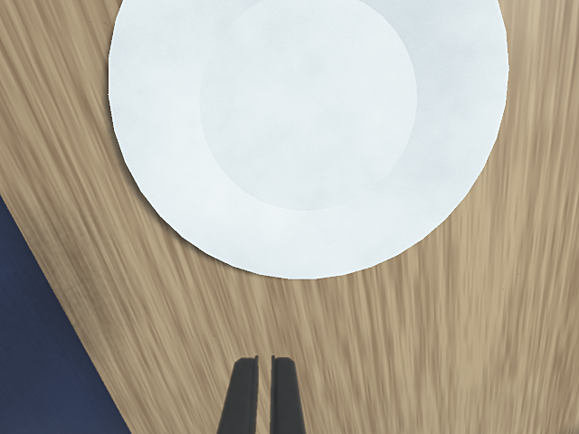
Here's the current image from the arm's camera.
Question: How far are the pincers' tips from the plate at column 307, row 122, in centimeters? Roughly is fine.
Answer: 21 cm.

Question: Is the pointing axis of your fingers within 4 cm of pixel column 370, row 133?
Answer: No.

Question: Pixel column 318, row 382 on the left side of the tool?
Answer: No.

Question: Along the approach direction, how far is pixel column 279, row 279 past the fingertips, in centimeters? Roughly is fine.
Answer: 21 cm.

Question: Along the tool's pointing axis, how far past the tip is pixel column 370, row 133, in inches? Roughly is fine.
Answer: 8 in.

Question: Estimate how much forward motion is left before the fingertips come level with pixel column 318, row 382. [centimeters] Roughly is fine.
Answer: 22 cm.

